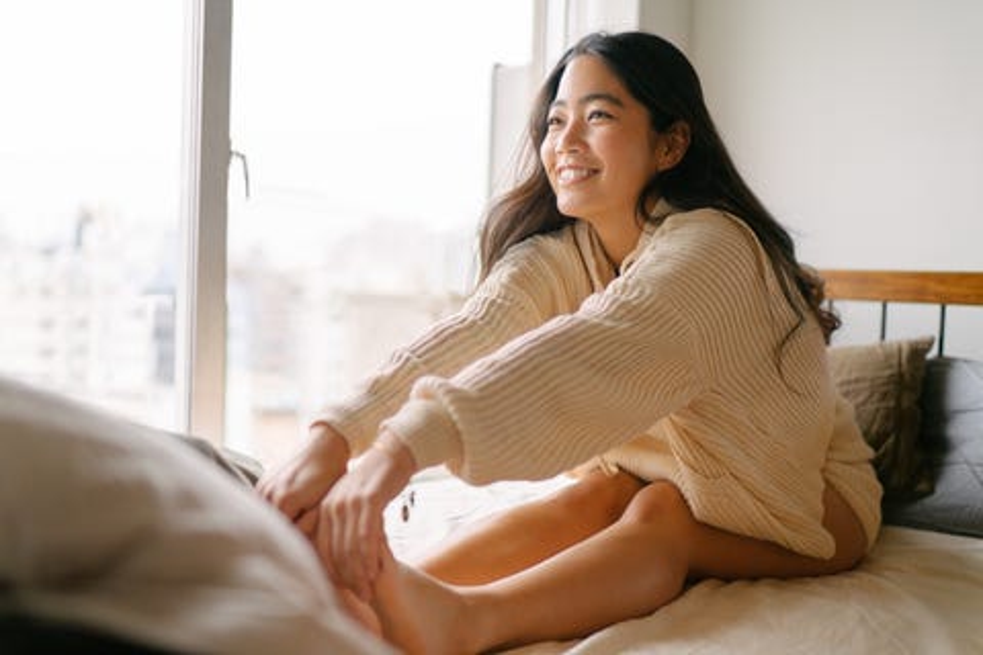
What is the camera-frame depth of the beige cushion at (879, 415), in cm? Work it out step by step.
Edge pixels: (879, 342), (898, 501)
Real size across the line of sight ≈ 28.3 cm
Size in pixels = √((898 − 879)² + (501 − 342)²) = 160 px
Focal length ≈ 890 px
Distance from the camera = focal length × real size ÷ size in pixels = 890 × 28.3 ÷ 160 = 157.4 cm
